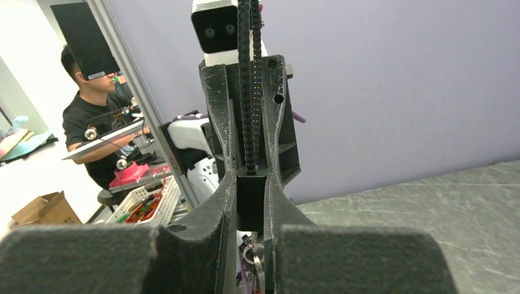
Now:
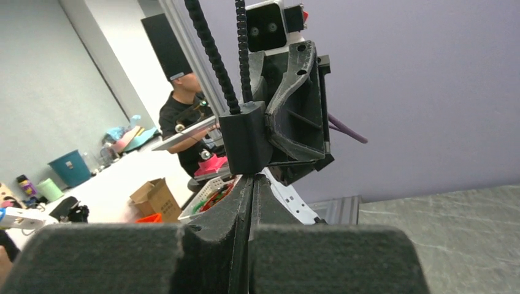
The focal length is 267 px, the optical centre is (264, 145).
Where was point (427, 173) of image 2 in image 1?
[346, 176]
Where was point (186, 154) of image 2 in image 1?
[98, 164]
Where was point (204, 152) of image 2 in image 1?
[120, 161]
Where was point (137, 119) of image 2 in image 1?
[22, 120]
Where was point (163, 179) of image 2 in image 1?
[61, 193]
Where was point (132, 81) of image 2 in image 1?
[16, 74]
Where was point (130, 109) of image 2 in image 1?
[12, 109]
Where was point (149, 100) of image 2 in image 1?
[40, 99]
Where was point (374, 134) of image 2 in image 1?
[304, 142]
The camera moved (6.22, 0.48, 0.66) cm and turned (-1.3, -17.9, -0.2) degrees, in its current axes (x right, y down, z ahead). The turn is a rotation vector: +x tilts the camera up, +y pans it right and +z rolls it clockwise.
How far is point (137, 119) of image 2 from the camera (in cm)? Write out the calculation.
Match in image 1: (22, 120)
Lens distortion: small
Without the rotation = (22, 120) rotated by (1.3, 17.9, 0.2) degrees = (143, 119)
Shift in x = 143 - 137 = 6 px, too small to triangulate
Depth by eye ≈ 312.5 cm
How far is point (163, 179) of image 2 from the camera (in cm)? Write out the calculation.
Match in image 1: (61, 193)
Lens distortion: small
Without the rotation = (61, 193) rotated by (1.3, 17.9, 0.2) degrees = (171, 179)
Shift in x = 171 - 163 = 8 px, too small to triangulate
Depth by eye ≈ 281.0 cm
